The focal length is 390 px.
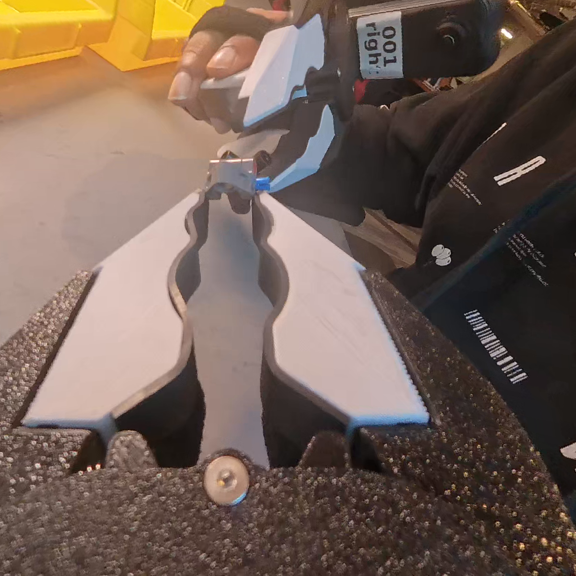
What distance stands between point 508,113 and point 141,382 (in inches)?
14.94

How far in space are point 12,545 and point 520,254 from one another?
0.291 metres

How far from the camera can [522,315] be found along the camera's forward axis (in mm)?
262

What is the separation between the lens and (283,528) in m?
0.053

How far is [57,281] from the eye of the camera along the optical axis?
188 millimetres

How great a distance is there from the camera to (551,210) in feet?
0.851

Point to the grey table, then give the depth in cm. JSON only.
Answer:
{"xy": [76, 173], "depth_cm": 24.2}

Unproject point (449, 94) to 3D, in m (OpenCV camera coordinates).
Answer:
(0.156, -0.196, 0.385)

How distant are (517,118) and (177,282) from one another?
318mm

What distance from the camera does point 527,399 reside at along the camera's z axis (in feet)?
0.813

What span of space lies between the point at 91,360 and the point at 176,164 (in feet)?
0.957

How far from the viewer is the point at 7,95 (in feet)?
0.806

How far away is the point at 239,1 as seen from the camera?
2.672ft

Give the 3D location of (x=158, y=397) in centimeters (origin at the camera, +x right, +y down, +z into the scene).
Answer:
(-2.3, 1.8, 6.8)

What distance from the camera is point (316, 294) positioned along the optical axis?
0.092 meters
